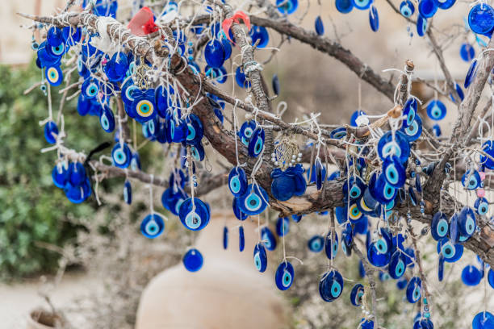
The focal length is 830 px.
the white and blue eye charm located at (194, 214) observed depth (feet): 4.2
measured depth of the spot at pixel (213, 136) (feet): 4.3
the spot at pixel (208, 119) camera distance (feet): 4.3
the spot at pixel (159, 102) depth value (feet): 4.1
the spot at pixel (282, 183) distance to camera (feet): 4.1
